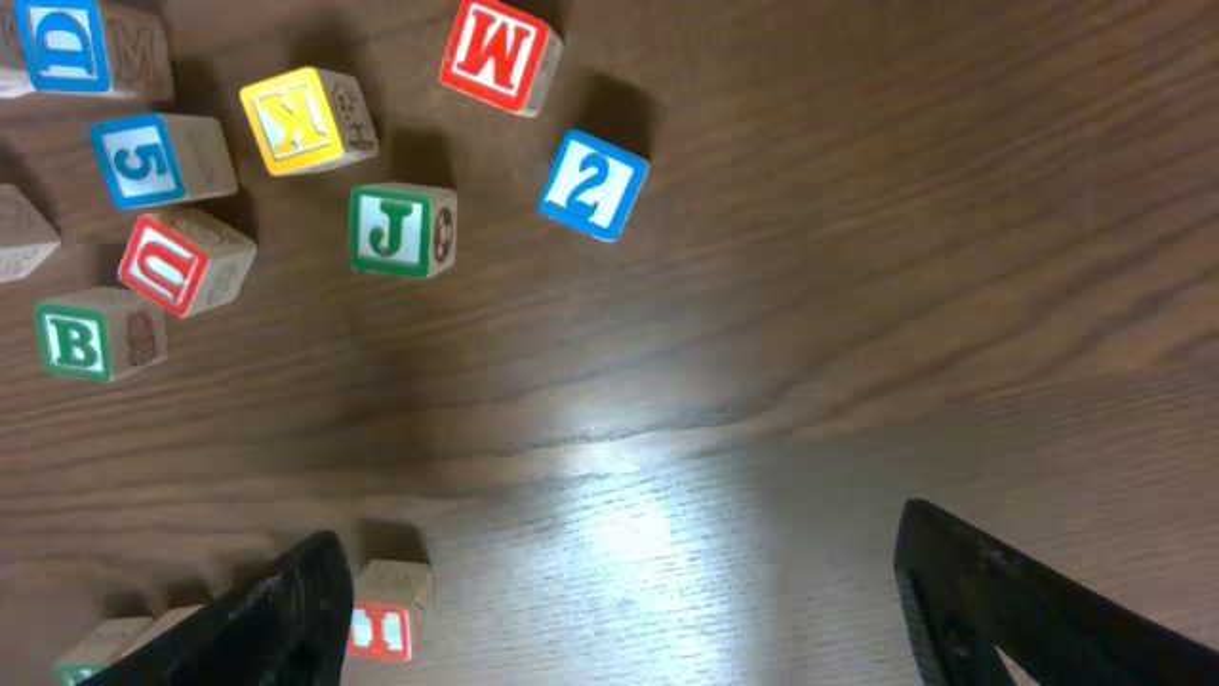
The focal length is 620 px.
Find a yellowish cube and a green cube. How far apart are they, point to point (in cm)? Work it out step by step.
Yellowish cube: at (307, 107), depth ≈ 21.0 cm
Green cube: at (404, 216), depth ≈ 21.8 cm
Offset in the image plane ≈ 4.7 cm
Depth offset = 21.8 − 21.0 = 0.8 cm
Total distance = √(offset in the image plane² + depth offset²) = √(4.7² + 0.8²) = 4.8 cm
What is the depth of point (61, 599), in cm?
32.4
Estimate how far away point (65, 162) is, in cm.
25.5
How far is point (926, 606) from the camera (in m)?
0.087
